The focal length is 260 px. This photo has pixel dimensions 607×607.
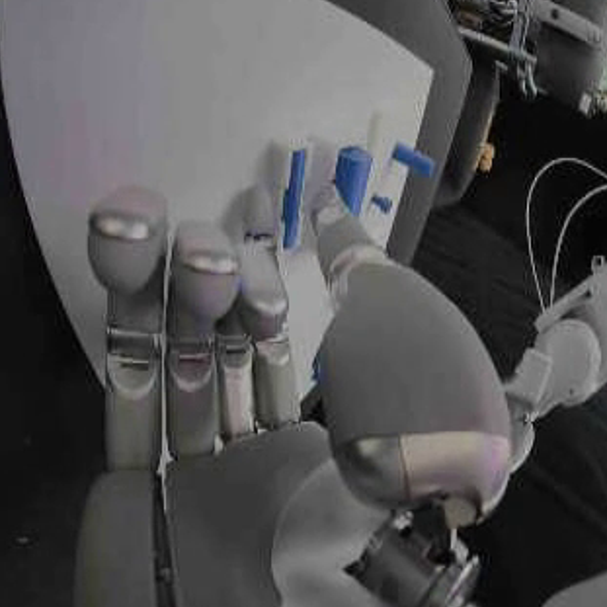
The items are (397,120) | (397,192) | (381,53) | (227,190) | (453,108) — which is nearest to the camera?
(227,190)

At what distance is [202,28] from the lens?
67 millimetres

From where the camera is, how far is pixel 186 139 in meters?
0.087

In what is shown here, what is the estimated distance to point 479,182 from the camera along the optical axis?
8.213 feet

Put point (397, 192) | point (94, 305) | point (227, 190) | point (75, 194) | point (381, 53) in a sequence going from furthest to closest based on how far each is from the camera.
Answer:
point (397, 192)
point (381, 53)
point (227, 190)
point (94, 305)
point (75, 194)

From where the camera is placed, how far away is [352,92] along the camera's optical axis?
0.486 feet

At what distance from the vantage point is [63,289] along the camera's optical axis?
7.2 cm

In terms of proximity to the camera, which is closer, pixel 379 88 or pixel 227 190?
pixel 227 190

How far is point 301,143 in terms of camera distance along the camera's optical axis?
136mm

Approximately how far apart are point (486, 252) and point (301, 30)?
2.624 m

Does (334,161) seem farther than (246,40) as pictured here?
Yes

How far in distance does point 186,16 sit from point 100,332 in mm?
106

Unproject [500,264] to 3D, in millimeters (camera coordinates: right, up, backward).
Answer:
(1806, 249, -1999)

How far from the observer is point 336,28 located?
0.363ft

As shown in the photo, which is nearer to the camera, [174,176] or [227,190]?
[174,176]

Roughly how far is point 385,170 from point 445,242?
2.052 meters

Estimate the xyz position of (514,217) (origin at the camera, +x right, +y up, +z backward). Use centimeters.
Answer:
(239.7, 72.3, -234.4)

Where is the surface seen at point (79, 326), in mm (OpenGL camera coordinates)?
(-91, -10, -84)

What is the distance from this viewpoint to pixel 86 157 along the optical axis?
0.061 m

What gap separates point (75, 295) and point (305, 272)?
16.0 cm

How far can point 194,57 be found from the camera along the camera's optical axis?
72 mm

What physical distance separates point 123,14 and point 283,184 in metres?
0.104

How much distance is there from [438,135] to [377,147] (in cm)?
29.7
